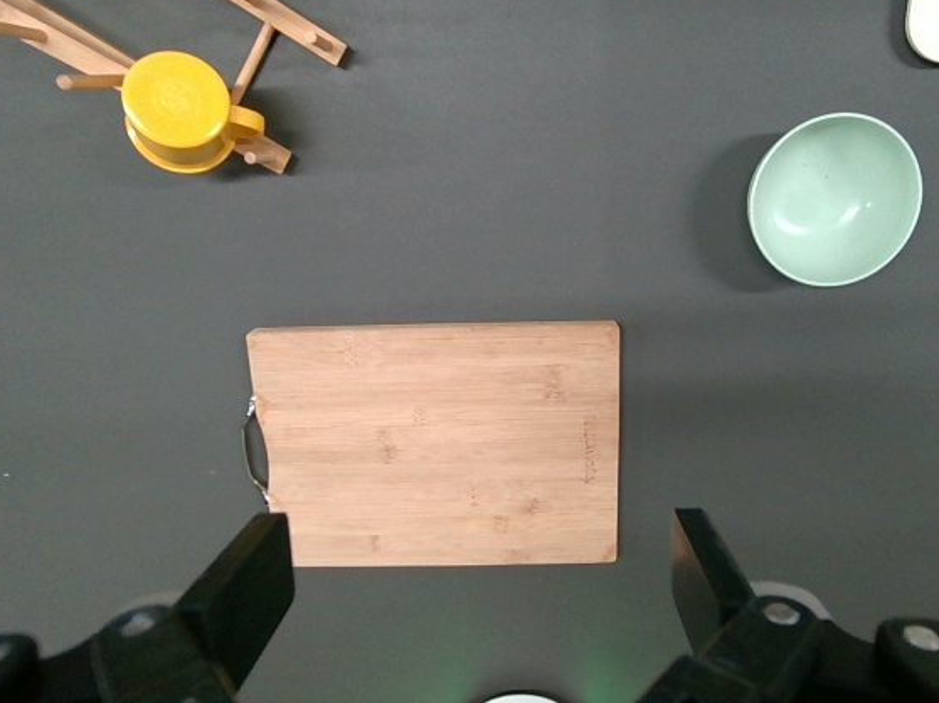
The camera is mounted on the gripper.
How far left/right must the TCP travel to sit in line with the yellow cup in metres?
0.222 left
Please say distance from gripper finger tip until the cutting board at <428, 443>. Use metres. Leave out the unit.
0.441
